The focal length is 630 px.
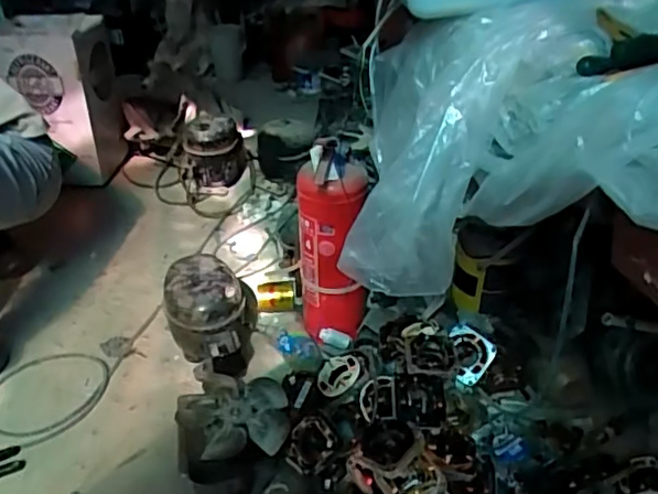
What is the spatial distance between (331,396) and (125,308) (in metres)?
0.563

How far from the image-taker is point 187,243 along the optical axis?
5.076 feet

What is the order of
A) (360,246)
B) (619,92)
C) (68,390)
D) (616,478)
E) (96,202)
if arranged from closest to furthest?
1. (619,92)
2. (360,246)
3. (616,478)
4. (68,390)
5. (96,202)

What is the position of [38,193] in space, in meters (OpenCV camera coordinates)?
(-0.524, -0.096, 1.135)

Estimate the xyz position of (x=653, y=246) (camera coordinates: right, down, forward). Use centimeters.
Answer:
(27.0, 0.0, 52.4)

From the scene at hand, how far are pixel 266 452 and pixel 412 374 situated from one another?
259mm

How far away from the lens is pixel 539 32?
0.628m

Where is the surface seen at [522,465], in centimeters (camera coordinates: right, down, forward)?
(30.2, 34.0, 97.9)

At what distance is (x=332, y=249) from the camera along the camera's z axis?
1.135m

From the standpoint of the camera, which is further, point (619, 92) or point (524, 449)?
point (524, 449)

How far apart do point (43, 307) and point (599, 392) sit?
1.114 m

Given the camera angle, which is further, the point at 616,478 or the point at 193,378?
the point at 193,378

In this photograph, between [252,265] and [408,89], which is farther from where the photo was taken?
[252,265]

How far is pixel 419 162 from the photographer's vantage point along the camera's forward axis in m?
0.694

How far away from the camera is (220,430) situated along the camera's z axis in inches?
39.64

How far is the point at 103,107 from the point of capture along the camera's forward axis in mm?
1680

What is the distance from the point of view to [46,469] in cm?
101.8

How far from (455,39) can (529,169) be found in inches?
8.79

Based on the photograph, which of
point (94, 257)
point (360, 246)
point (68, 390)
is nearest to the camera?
point (360, 246)

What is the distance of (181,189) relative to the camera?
67.61 inches

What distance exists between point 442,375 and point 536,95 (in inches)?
20.56

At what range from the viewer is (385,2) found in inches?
37.45

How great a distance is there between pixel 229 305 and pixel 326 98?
1195 mm
